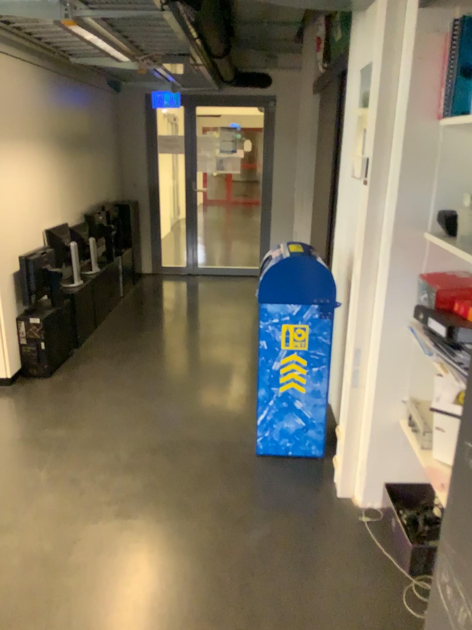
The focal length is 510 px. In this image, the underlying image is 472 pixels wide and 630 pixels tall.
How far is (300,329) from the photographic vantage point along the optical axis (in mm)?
2480

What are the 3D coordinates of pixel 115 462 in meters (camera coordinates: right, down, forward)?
(-0.61, 0.79, 2.63)

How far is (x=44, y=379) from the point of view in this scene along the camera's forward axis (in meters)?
3.57

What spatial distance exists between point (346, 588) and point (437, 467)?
22.3 inches

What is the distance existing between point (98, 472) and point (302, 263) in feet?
4.71

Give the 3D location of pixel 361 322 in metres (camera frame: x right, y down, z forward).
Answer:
(0.53, 0.06, 2.17)

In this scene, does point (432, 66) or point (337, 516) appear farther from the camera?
point (337, 516)

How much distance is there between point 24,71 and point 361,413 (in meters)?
3.02

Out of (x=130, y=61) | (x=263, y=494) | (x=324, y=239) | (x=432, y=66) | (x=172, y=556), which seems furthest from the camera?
(x=324, y=239)

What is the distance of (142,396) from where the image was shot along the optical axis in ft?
10.9

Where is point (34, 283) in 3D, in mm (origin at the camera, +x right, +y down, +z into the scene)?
(-1395, -174, 3578)

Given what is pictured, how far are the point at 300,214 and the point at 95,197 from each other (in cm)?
198

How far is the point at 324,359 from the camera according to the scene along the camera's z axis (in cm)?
254

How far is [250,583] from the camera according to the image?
1927mm

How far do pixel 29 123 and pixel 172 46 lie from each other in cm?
118

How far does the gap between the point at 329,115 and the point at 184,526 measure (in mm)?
3186

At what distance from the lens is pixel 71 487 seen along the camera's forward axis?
244cm

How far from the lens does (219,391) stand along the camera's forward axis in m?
3.43

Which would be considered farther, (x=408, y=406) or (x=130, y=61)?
(x=130, y=61)

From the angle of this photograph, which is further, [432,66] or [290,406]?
[290,406]

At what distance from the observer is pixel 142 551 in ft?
6.78

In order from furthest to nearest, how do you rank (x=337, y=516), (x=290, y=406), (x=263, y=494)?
(x=290, y=406)
(x=263, y=494)
(x=337, y=516)

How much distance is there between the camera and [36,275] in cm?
359
